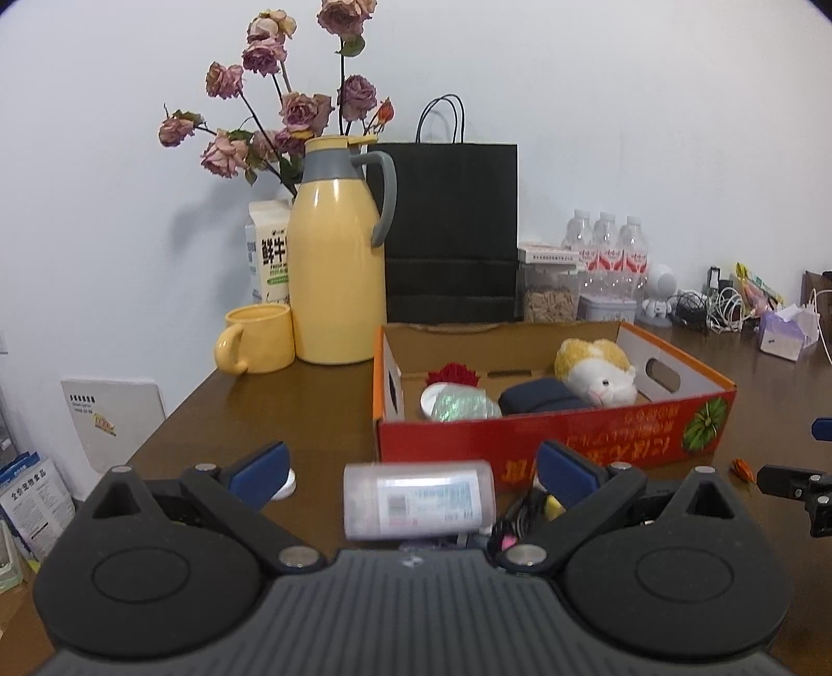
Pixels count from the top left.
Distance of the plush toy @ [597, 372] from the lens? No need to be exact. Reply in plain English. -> 0.37 m, roughly.
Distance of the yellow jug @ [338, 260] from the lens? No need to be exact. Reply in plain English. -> 0.48 m, roughly.
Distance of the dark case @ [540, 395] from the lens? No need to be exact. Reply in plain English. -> 0.36 m, roughly.
